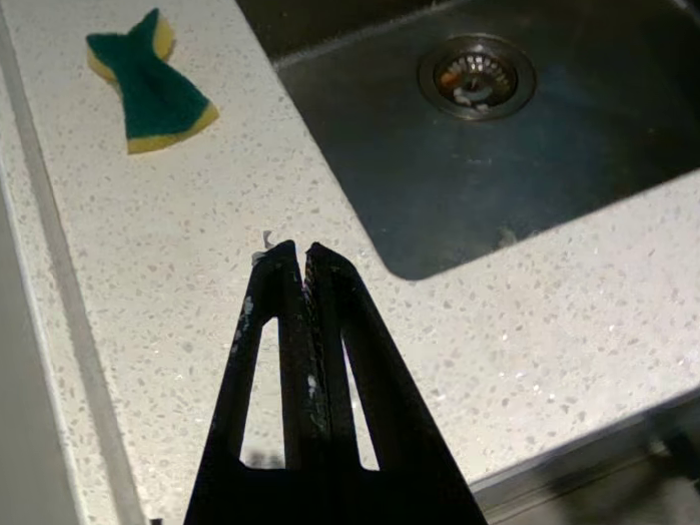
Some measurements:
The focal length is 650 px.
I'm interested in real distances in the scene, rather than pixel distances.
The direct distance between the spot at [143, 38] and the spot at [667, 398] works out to 0.323 m.
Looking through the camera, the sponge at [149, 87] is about 0.349 m away.
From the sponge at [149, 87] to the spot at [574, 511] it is 0.996 m.
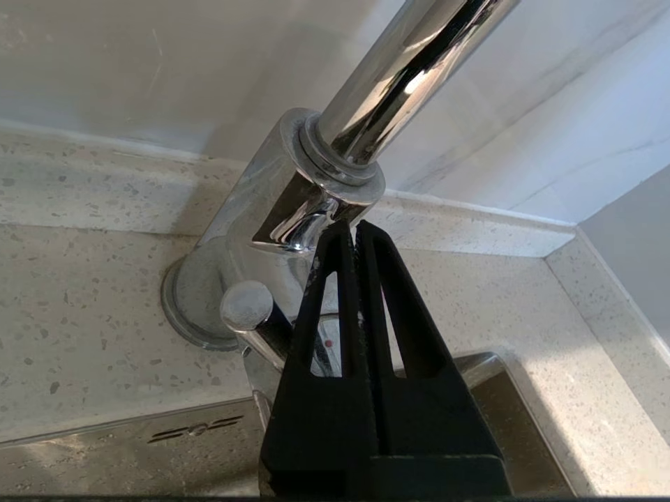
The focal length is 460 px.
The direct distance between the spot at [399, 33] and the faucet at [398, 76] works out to 0.010 m.
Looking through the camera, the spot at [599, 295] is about 0.458 m away.
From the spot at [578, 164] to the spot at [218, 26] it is 0.299 m.
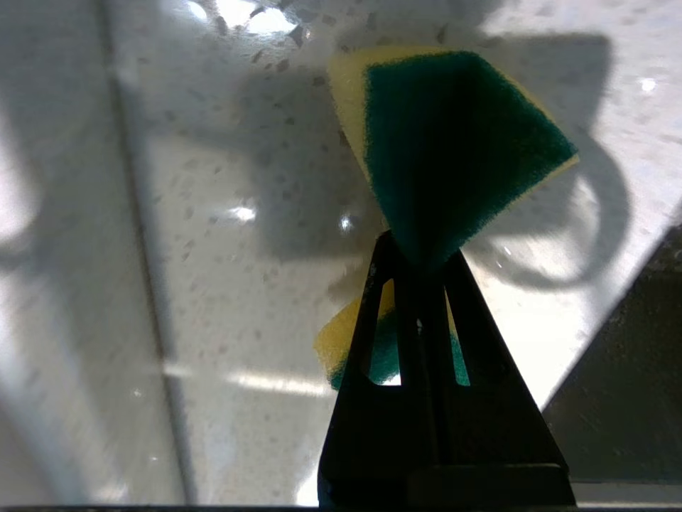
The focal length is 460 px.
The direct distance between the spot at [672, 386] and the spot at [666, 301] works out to 0.102 m.
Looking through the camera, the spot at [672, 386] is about 0.330 m away.
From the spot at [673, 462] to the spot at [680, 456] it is 0.008 m.
